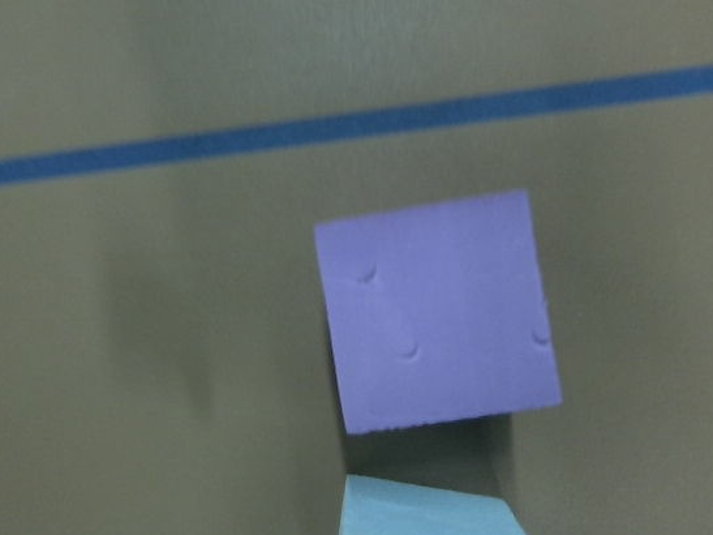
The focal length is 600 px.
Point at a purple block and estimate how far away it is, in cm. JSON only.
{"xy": [434, 289], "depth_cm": 18.0}
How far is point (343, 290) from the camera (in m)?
0.182
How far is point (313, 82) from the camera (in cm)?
24.7
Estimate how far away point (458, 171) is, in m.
0.243
